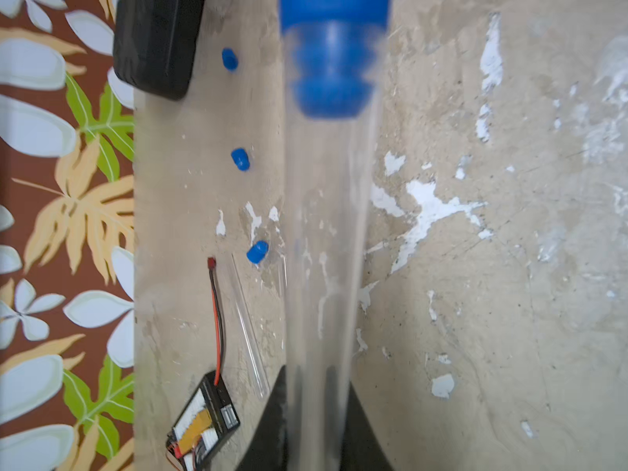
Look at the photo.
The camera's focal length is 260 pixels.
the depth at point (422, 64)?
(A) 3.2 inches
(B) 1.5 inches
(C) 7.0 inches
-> (C)
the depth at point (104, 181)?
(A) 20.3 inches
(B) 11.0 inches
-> (A)
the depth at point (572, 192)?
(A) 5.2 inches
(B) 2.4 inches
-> (A)
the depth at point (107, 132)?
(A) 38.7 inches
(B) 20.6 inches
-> (B)
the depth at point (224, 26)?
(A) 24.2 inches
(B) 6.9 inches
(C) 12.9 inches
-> (C)
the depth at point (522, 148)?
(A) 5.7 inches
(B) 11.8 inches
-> (A)
